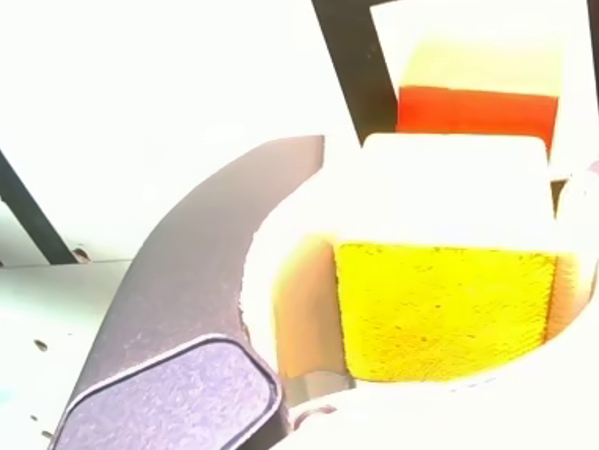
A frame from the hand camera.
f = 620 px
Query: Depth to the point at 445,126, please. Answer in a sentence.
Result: From where the picture was taken, the point at 445,126 is about 15.5 centimeters away.
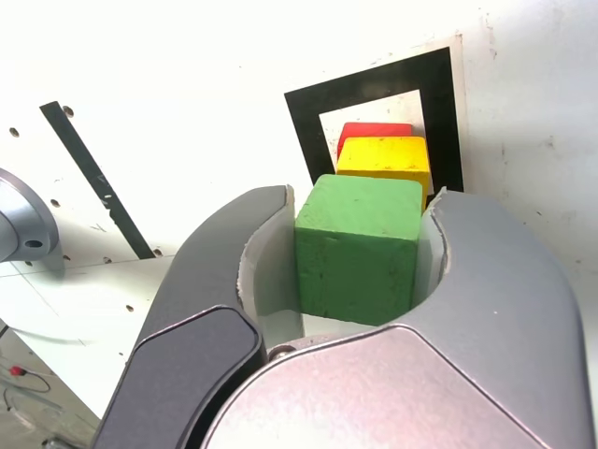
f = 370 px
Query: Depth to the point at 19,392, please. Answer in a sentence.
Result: From where the picture was taken, the point at 19,392 is about 254.9 centimeters away.
